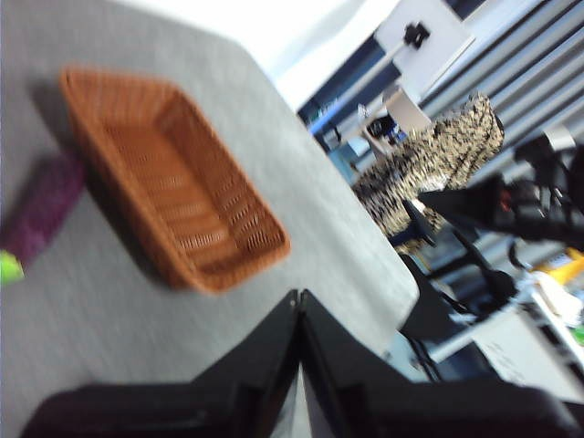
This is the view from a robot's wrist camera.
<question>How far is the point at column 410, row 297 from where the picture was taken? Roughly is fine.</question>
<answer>868 millimetres</answer>
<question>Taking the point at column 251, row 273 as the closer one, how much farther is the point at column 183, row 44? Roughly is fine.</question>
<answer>328 millimetres</answer>
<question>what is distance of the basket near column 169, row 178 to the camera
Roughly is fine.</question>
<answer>531 millimetres</answer>
